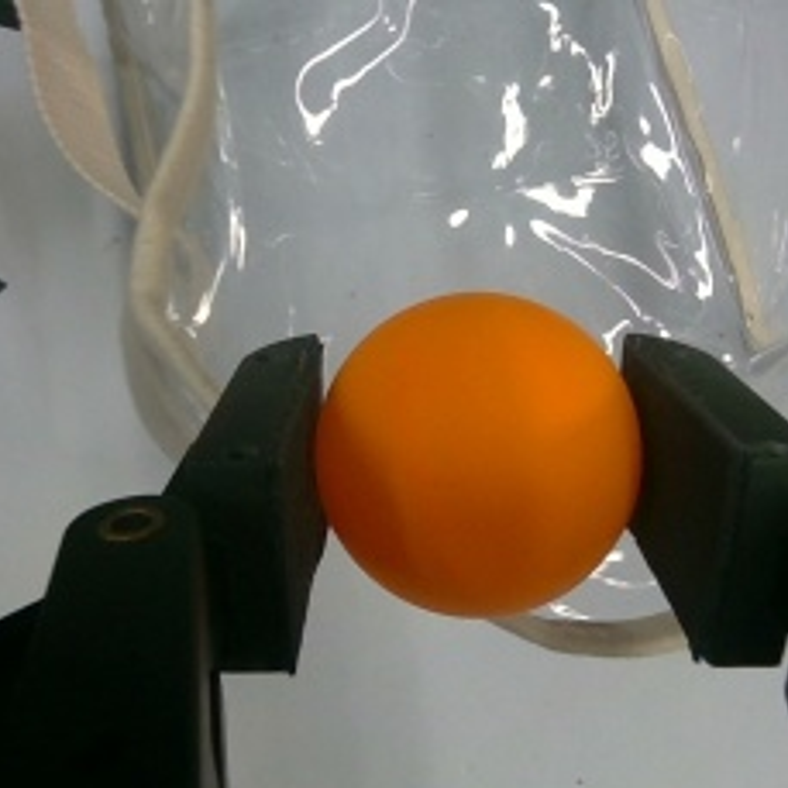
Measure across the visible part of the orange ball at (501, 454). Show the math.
Real size ≈ 4.0 cm
Edge pixels: (318, 454), (638, 454)
Size in the image = 638 − 318 = 320 px
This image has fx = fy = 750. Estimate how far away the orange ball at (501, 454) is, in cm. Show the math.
Distance = focal length × real size / size in the image = 750 × 4.0 / 320 = 9.4 cm
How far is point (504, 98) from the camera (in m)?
0.338
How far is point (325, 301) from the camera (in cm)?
33.1
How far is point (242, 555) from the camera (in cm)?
7.8
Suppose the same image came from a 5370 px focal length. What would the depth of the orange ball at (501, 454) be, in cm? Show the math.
Distance = focal length × real size / size in the image = 5370 × 4.0 / 320 = 67.1 cm
